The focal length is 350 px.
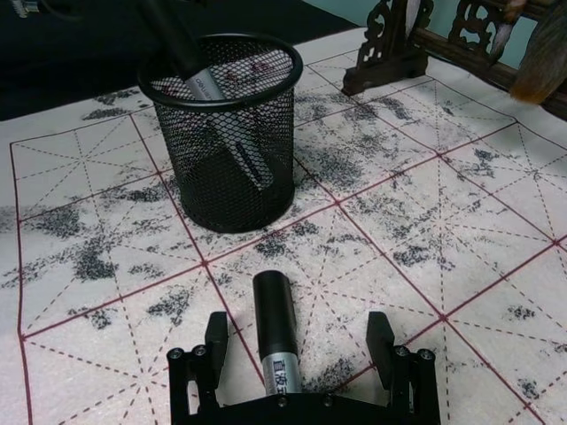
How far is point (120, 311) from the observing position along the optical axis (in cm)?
19.7

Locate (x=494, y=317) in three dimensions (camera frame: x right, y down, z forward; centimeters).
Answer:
(11.7, 5.8, 19.0)

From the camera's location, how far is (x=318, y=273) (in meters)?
0.212

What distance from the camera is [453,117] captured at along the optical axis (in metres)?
0.324

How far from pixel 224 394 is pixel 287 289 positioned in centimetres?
6.0

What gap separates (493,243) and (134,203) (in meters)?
0.249

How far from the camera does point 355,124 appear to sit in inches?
12.57

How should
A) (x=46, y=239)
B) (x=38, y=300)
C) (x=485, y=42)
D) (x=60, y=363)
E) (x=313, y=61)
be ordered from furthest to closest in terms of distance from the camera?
(x=313, y=61) > (x=485, y=42) > (x=46, y=239) > (x=38, y=300) > (x=60, y=363)

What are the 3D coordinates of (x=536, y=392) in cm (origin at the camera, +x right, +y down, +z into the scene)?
(12.1, 8.6, 16.5)

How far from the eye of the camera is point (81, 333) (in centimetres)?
18.8

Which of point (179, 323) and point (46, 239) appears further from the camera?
point (46, 239)

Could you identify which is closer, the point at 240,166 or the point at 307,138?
the point at 240,166

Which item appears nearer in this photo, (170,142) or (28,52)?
(170,142)

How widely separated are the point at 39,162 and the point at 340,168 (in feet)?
0.820

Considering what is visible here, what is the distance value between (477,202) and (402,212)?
0.057 metres

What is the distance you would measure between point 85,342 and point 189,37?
6.93 inches

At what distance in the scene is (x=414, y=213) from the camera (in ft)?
0.796

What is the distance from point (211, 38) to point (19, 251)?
18.7 centimetres

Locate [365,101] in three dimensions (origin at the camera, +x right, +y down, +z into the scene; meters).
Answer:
(0.084, -0.111, 0.346)

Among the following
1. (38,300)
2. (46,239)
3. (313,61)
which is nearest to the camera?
(38,300)

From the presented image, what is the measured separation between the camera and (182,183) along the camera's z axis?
0.220m

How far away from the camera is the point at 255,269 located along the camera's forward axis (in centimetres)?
21.4

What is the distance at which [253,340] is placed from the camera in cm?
18.5
